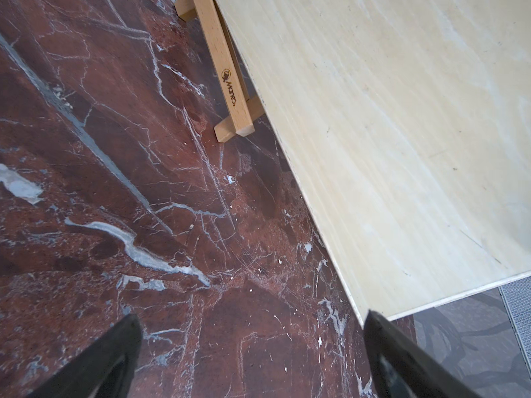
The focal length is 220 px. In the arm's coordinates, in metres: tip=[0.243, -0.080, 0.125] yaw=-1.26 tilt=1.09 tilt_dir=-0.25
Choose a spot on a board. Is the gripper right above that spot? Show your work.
Board: at (417, 97)
Where the gripper would land: (142, 311)
Error right in the image ≈ 0.119 m
Error up in the image ≈ 0.150 m
Image right, in the arm's axes = (cos(yaw), sin(yaw)) = (cos(-1.26), sin(-1.26)) = (0.306, -0.952)
Image up, in the arm's axes = (-sin(yaw), cos(yaw)) = (0.952, 0.306)
Move = error right * image right + error up * image up = 0.119 * (0.306, -0.952) + 0.150 * (0.952, 0.306) = (0.179, -0.067) m
Goal = tip + move = (0.243, -0.080) + (0.179, -0.067) = (0.422, -0.147) m
Length of the move = sqrt(0.179^2 + (-0.067)^2) = 0.191 m
Lined up (within 0.02 m)? 0.191 >= 0.02, so no
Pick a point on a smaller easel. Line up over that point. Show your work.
Smaller easel: at (244, 106)
Where the gripper would land: (142, 311)
Error right in the image ≈ 0.051 m
Error up in the image ≈ 0.183 m
Image right, in the arm's axes = (cos(yaw), sin(yaw)) = (cos(-1.26), sin(-1.26)) = (0.306, -0.952)
Image up, in the arm's axes = (-sin(yaw), cos(yaw)) = (0.952, 0.306)
Move = error right * image right + error up * image up = 0.051 * (0.306, -0.952) + 0.183 * (0.952, 0.306) = (0.190, 0.007) m
Goal = tip + move = (0.243, -0.080) + (0.190, 0.007) = (0.433, -0.073) m
Length of the move = sqrt(0.190^2 + 0.007^2) = 0.190 m
Lined up already (within 0.02 m)? 0.190 >= 0.02, so no
